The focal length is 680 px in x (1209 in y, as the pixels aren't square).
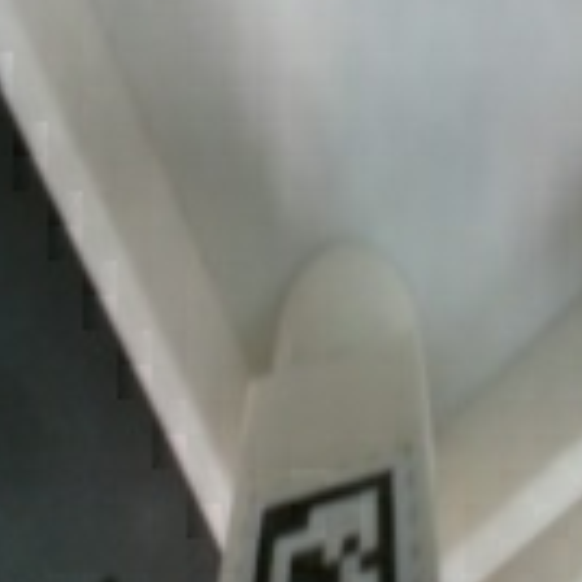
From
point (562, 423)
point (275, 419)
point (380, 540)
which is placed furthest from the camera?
point (562, 423)

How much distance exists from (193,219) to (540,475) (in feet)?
0.254

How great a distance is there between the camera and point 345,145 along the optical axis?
0.142m

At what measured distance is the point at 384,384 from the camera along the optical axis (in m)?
0.107

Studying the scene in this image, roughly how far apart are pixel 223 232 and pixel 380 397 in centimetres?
5.4

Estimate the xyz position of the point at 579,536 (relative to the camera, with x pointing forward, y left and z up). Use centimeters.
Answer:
(13.0, -5.7, -2.7)

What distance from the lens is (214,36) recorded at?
13.9cm

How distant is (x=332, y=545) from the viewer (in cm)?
9.0

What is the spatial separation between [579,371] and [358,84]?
0.057 meters

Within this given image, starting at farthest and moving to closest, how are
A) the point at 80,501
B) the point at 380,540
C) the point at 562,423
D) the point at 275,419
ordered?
the point at 80,501
the point at 562,423
the point at 275,419
the point at 380,540

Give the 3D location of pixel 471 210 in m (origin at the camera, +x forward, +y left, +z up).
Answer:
(0.143, -0.038, 0.010)

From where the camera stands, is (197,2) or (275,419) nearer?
(275,419)

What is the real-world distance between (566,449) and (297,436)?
5.8cm

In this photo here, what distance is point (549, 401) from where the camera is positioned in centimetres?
13.8

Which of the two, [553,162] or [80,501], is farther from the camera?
[80,501]

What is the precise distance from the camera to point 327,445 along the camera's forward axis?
10.2 cm

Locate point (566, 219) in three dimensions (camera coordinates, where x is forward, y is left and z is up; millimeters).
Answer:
(141, -59, 9)

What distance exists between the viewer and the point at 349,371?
0.370 feet

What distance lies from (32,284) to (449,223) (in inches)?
3.59

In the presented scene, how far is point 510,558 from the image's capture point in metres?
0.133

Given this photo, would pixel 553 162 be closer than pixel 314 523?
No

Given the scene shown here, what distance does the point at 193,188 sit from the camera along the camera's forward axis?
14.7 centimetres
